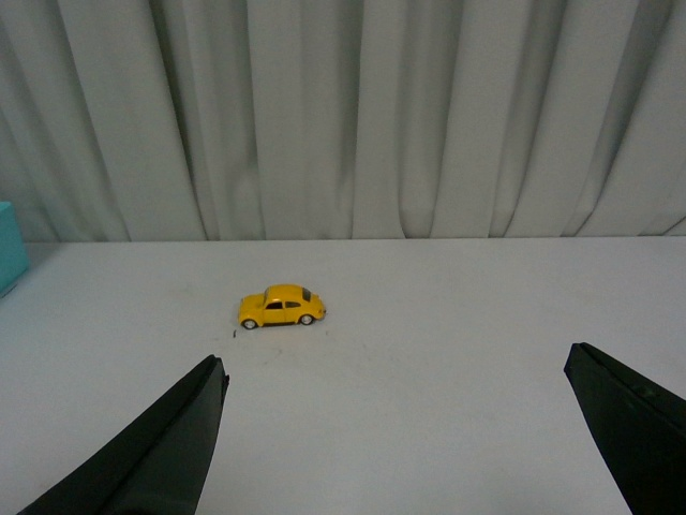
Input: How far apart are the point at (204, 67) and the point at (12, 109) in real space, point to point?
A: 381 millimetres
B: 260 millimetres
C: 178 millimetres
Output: B
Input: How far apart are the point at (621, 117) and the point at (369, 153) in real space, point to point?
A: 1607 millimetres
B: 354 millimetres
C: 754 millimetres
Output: B
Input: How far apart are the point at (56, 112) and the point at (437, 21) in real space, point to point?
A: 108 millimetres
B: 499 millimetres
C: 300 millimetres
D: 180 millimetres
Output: B
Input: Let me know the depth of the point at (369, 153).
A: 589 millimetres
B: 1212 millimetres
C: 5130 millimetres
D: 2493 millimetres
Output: A
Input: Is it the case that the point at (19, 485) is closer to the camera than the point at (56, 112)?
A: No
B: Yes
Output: B
